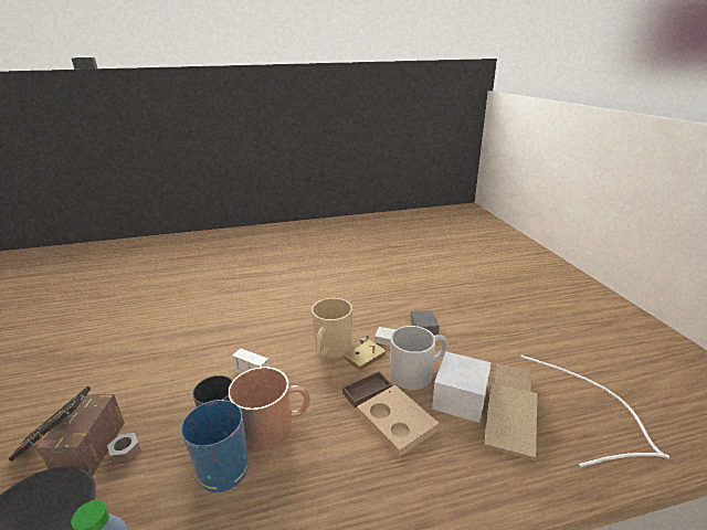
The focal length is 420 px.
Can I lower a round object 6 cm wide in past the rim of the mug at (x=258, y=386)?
yes
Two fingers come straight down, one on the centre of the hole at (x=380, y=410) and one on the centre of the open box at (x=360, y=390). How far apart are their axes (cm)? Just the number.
6
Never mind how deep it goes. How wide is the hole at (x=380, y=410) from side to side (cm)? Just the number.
3
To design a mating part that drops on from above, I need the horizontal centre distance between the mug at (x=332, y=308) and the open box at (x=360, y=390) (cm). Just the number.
15
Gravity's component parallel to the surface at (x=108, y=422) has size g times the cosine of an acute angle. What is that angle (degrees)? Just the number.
0
